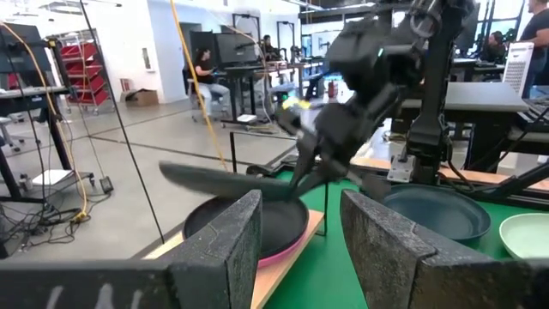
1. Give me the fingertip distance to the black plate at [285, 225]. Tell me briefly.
Measured from the fingertips, the black plate at [285, 225] is 34.1 centimetres away.
